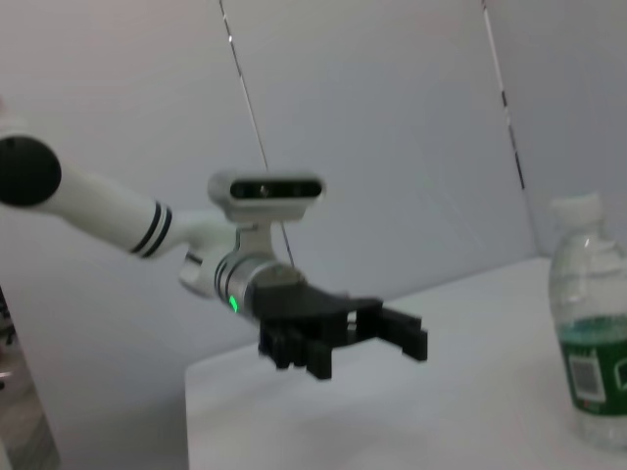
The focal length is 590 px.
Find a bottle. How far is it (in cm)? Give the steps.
Position in the image: (594, 333)
Edges: (587, 194), (587, 442)
Size in pixels = 442 - 194 = 248 px
Physical size ~ 17.5 cm
Depth = focal length * physical size / size in pixels = 590 * 17.5 / 248 = 41.6 cm
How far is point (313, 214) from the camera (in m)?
0.909
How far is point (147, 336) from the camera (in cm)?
86.7
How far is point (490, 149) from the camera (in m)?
0.962
